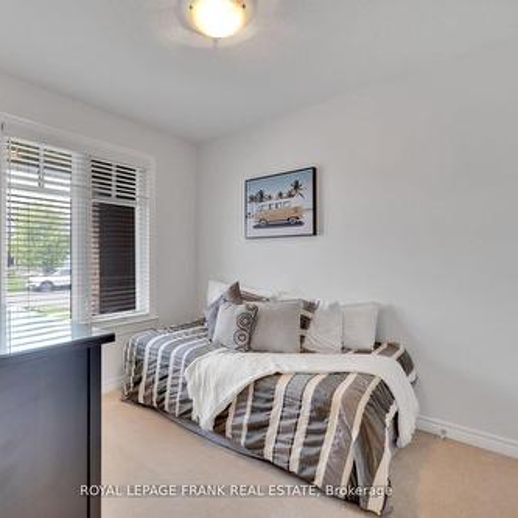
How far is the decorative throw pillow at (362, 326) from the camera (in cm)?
247.6
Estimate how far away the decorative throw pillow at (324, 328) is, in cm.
247.1
